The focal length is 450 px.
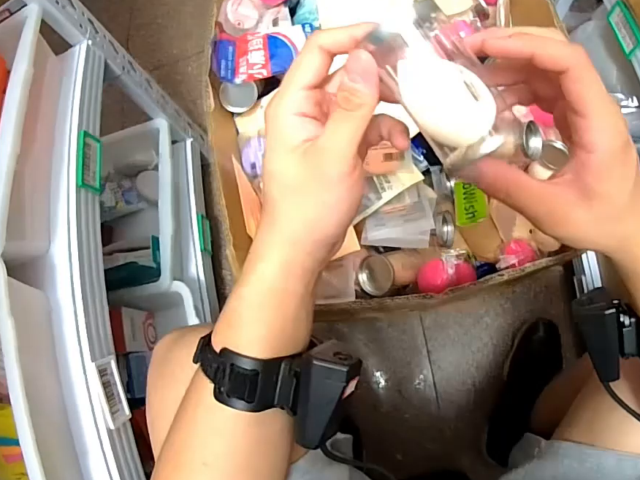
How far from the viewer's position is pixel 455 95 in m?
0.199

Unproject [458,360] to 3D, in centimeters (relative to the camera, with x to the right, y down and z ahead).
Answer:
(26.6, 23.4, 82.5)

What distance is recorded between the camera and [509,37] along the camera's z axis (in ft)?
0.611

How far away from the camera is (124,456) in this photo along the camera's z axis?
1.323 feet

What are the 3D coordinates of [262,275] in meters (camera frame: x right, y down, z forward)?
(-0.033, 0.019, 0.256)

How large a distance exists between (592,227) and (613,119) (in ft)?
0.198

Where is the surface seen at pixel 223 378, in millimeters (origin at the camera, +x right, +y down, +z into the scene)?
(-61, 83, 265)

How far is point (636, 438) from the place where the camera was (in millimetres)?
284

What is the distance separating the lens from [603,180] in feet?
0.629

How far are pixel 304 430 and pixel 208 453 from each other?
0.217 ft

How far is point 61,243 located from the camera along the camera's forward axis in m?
0.436

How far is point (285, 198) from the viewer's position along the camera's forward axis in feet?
0.772

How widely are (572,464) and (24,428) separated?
0.504m

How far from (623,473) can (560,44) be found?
1.140 ft

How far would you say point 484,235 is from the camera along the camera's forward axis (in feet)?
1.746

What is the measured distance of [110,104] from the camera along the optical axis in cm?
103.2

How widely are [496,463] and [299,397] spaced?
65.2 cm
